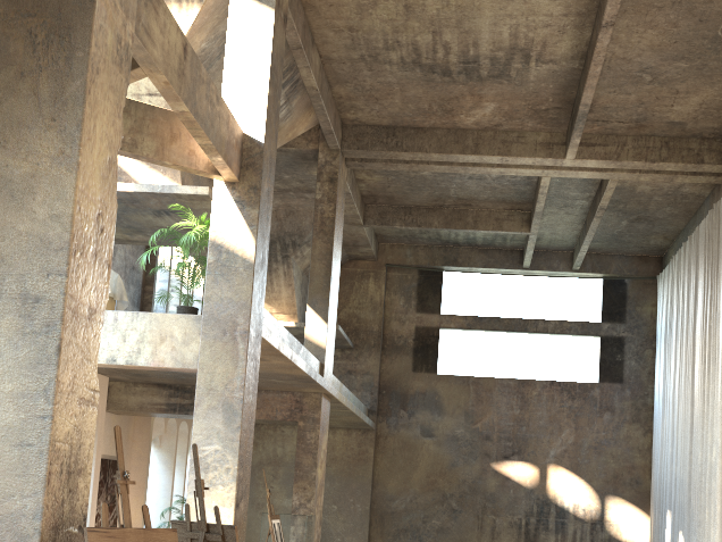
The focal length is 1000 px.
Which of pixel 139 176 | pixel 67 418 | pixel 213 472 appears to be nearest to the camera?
pixel 67 418

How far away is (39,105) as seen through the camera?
589cm

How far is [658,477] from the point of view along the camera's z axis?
25365 mm

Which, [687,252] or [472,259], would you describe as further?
[472,259]

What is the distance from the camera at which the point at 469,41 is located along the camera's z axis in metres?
16.9

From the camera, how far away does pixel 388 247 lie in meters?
29.7

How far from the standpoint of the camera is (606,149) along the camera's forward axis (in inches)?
793

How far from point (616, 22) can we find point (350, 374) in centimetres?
1534

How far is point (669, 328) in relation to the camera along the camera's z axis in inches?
1019

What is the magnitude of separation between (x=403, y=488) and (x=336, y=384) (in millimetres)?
7450

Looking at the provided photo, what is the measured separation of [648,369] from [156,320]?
61.9 ft

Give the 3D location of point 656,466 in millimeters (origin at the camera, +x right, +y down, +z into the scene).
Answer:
(7922, 5196, 25983)

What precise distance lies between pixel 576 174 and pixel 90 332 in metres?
16.4

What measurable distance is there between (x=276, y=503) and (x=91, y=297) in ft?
76.2

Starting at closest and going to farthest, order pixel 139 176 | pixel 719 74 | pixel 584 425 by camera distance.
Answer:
1. pixel 139 176
2. pixel 719 74
3. pixel 584 425

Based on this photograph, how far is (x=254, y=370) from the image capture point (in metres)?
12.9

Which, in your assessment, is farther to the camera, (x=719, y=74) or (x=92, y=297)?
(x=719, y=74)

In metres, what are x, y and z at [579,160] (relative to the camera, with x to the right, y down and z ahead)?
(4.38, -2.19, 20.23)

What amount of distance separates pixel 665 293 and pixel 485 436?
6444 mm

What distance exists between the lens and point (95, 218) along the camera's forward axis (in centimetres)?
603

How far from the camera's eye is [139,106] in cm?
1241

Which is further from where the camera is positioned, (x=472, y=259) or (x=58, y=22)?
(x=472, y=259)

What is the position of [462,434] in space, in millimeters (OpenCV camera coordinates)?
(2937, 4716, 28463)
